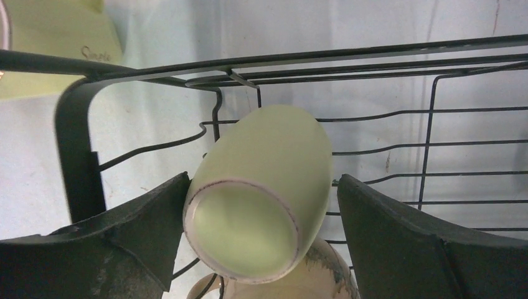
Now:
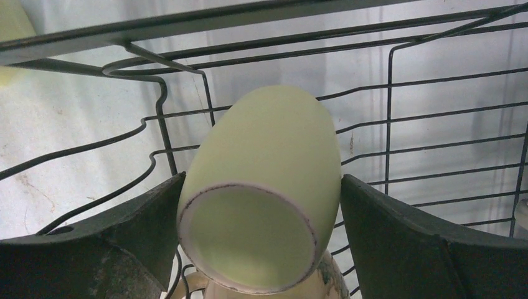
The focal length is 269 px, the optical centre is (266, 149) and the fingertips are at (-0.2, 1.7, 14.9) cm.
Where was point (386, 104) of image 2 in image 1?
[426, 128]
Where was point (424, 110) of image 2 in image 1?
[464, 137]
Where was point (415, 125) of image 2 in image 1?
[454, 151]
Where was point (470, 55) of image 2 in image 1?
[516, 88]
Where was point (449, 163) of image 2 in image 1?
[487, 191]
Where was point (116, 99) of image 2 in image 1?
[177, 104]
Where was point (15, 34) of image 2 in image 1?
[110, 50]
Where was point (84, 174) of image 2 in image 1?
[141, 167]
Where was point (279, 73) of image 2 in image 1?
[325, 93]
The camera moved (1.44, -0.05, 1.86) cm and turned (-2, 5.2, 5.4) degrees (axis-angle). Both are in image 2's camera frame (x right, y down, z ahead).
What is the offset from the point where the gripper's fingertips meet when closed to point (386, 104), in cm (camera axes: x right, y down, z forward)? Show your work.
Match in image 1: (426, 128)
Lens distortion: small
Without the rotation = (426, 128) rotated by (2, -5.2, -5.4) degrees = (392, 107)
Parallax in x = 392 - 386 = 6 px, too small to triangulate
Depth ≈ 22.4 cm
Right of the camera = (x - centre x) × depth / focal length = (386 - 266) × 22.4 / 269 = 10.0 cm
Down from the camera = (y - centre y) × depth / focal length = (104 - 149) × 22.4 / 269 = -3.7 cm
From the fingertips = (right, down, depth) - fingertips = (10.0, -3.7, 22.4) - (-0.2, 1.7, 14.9) = (10.2, -5.4, 7.5) cm
Would closing now pinch that exact spot? no
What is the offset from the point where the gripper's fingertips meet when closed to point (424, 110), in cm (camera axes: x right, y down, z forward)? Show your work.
Match in image 1: (464, 137)
Lens distortion: small
Without the rotation = (464, 137) rotated by (2, -5.2, -5.4) degrees = (427, 112)
Parallax in x = 427 - 424 = 3 px, too small to triangulate
Depth ≈ 22.8 cm
Right of the camera = (x - centre x) × depth / focal length = (424 - 266) × 22.8 / 269 = 13.4 cm
Down from the camera = (y - centre y) × depth / focal length = (110 - 149) × 22.8 / 269 = -3.3 cm
From the fingertips = (right, down, depth) - fingertips = (13.4, -3.3, 22.8) - (-0.2, 1.7, 14.9) = (13.6, -5.0, 7.9) cm
Would closing now pinch that exact spot? no
